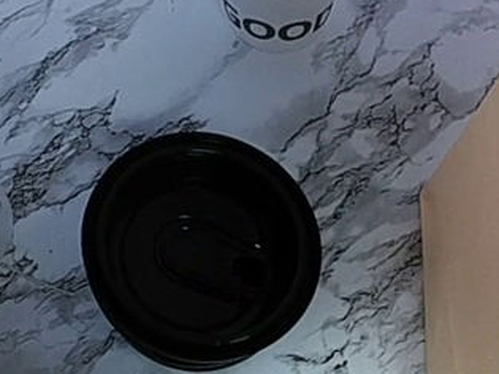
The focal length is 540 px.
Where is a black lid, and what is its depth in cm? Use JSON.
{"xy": [200, 232], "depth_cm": 20.6}
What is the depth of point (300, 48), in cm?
31.7
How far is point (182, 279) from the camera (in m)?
0.196
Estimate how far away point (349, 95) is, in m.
0.309
